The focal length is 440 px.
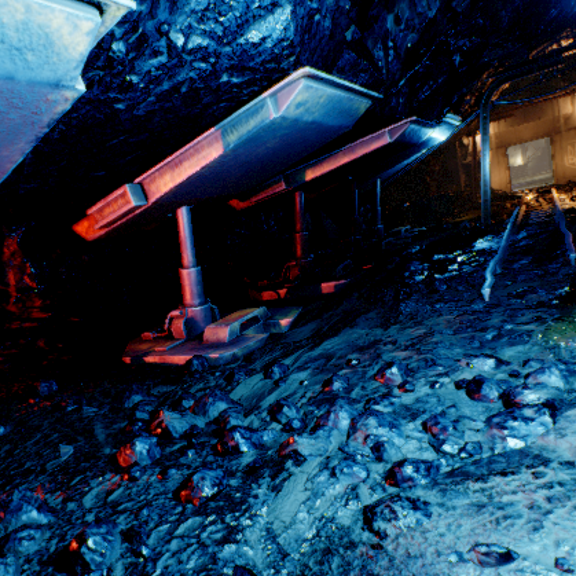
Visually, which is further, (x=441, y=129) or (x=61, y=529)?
(x=441, y=129)

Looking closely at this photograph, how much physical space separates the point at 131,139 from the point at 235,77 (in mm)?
926

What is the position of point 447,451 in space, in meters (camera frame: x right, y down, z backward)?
(0.82, 0.85, -2.28)

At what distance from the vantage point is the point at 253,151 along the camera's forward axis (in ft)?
13.1

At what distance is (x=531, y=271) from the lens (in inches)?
228

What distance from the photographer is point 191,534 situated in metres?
1.81

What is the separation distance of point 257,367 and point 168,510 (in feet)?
6.62

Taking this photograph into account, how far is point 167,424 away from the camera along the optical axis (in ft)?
9.36

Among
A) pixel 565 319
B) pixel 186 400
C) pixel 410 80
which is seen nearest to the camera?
pixel 186 400

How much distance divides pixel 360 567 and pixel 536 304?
367cm

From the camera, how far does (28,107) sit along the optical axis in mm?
1858

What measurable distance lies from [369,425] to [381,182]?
11.7 meters

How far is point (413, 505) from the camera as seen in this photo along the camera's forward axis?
184 cm

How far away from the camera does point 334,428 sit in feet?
8.56

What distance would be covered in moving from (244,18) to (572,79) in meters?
21.0

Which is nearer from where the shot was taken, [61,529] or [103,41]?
[61,529]

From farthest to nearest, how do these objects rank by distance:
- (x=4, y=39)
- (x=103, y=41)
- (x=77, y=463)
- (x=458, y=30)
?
(x=458, y=30), (x=77, y=463), (x=103, y=41), (x=4, y=39)

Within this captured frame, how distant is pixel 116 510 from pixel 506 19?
10.2 meters

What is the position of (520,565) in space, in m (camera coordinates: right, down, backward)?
(0.76, 0.92, -1.44)

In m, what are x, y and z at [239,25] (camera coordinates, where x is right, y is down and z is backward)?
(-0.31, -1.61, -2.80)

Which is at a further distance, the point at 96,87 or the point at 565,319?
the point at 565,319

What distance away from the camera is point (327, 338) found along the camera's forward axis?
14.4 feet

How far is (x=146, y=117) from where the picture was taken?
124 inches
